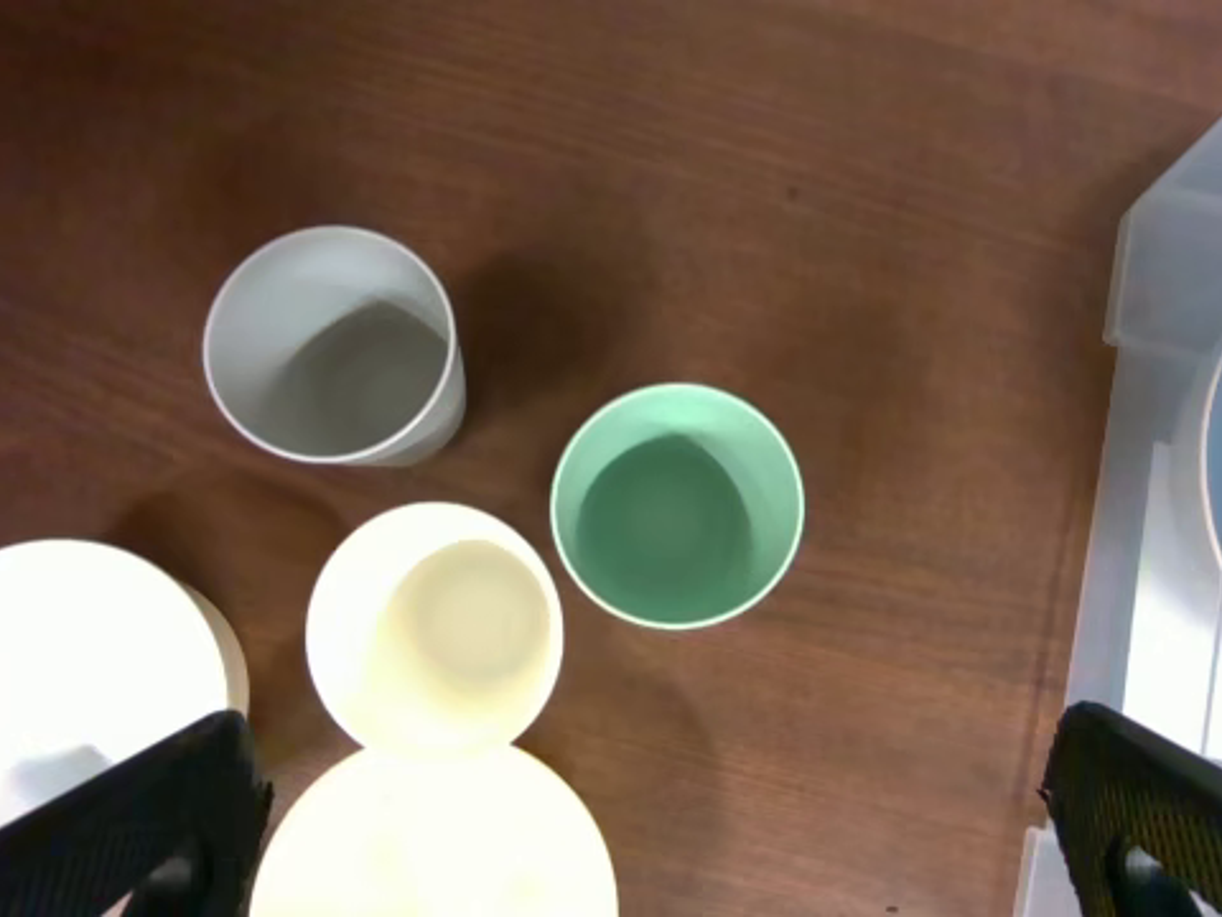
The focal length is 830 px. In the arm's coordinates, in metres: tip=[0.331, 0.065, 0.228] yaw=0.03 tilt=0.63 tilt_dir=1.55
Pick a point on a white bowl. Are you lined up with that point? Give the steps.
White bowl: pixel (59, 653)
Where the gripper would land if lowered vertically: (635, 649)
Gap right in the picture ≈ -0.222 m
Gap up in the picture ≈ -0.004 m
Picture right, in the arm's axes = (cos(yaw), sin(yaw)) = (cos(0.03), sin(0.03)) = (1.000, 0.030)
Picture up, in the arm's axes = (-sin(yaw), cos(yaw)) = (-0.030, 1.000)
Move = gap right * picture right + gap up * picture up = -0.222 * (1.000, 0.030) + (-0.004) * (-0.030, 1.000) = (-0.222, -0.011) m
Goal = tip + move = (0.331, 0.065) + (-0.222, -0.011) = (0.109, 0.054) m
Length of the move = sqrt((-0.222)^2 + (-0.011)^2) = 0.222 m
Lined up (within 0.02 m)? 0.222 >= 0.02, so no
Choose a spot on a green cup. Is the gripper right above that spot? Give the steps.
Green cup: pixel (675, 505)
Where the gripper would land if lowered vertically: (635, 649)
Gap right in the picture ≈ 0.015 m
Gap up in the picture ≈ 0.058 m
Picture right, in the arm's axes = (cos(yaw), sin(yaw)) = (cos(0.03), sin(0.03)) = (1.000, 0.030)
Picture up, in the arm's axes = (-sin(yaw), cos(yaw)) = (-0.030, 1.000)
Move = gap right * picture right + gap up * picture up = 0.015 * (1.000, 0.030) + 0.058 * (-0.030, 1.000) = (0.013, 0.058) m
Goal = tip + move = (0.331, 0.065) + (0.013, 0.058) = (0.344, 0.123) m
Length of the move = sqrt(0.013^2 + 0.058^2) = 0.059 m
Lined up (within 0.02 m)? 0.059 >= 0.02, so no
